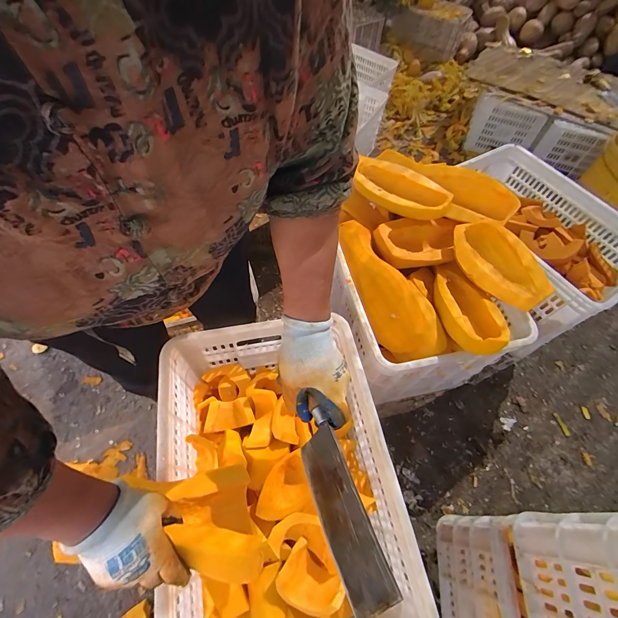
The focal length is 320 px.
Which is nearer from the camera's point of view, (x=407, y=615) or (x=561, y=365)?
(x=407, y=615)

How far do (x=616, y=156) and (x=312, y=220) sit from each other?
166.6cm

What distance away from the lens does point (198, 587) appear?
1.820 ft

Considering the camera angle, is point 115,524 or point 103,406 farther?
point 103,406

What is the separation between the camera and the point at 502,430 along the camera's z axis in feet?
3.605

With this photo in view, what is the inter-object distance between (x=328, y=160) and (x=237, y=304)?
478mm

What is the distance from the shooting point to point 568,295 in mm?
732

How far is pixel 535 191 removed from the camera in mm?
989

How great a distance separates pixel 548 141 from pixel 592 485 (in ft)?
5.081

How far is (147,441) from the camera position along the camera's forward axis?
3.363ft

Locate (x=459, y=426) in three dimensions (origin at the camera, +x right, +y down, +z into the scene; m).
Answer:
(0.515, 0.402, 1.108)

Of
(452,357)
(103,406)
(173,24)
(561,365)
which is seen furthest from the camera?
(561,365)

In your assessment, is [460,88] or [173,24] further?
[460,88]

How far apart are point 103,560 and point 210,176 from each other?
408mm

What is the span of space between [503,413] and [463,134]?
5.010 feet

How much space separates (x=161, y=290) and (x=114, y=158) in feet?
0.409

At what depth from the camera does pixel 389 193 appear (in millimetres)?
750

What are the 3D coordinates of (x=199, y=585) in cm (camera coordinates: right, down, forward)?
(-19.0, 47.7, 55.8)

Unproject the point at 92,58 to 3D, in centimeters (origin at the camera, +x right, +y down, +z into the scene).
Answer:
(-10.1, -11.7, 15.0)

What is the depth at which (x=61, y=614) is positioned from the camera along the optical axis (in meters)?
0.815

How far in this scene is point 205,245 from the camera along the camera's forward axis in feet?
0.921

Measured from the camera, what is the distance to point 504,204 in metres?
0.738

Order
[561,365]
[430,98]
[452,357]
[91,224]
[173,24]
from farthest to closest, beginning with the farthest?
[430,98] → [561,365] → [452,357] → [91,224] → [173,24]
